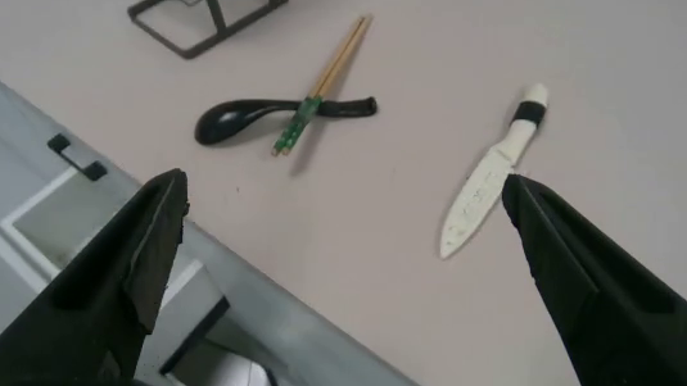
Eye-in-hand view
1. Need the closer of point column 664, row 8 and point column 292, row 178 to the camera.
Point column 292, row 178.
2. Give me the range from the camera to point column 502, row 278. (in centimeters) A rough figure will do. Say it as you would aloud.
Twenty-eight centimetres.
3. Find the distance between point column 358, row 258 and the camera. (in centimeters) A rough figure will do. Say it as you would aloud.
Twenty-nine centimetres.
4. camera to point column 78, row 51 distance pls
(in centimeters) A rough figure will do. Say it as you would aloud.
Forty centimetres.
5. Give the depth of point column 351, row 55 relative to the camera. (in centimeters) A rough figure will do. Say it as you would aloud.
Forty-one centimetres.
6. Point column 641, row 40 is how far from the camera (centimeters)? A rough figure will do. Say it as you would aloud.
Forty-four centimetres.
